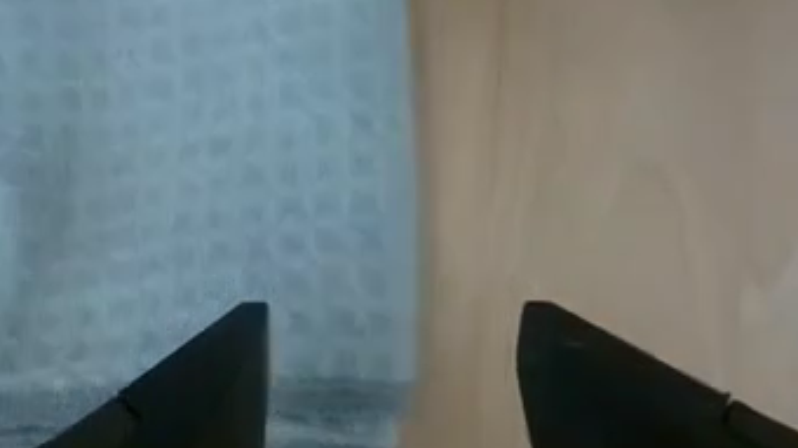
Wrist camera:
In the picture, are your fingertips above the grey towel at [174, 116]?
No.

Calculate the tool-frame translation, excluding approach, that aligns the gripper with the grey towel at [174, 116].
Left by 4.1 cm, then up by 2.1 cm.

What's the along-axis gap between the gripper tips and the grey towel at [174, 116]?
About 6.0 cm.

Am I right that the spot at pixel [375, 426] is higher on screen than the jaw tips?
No.

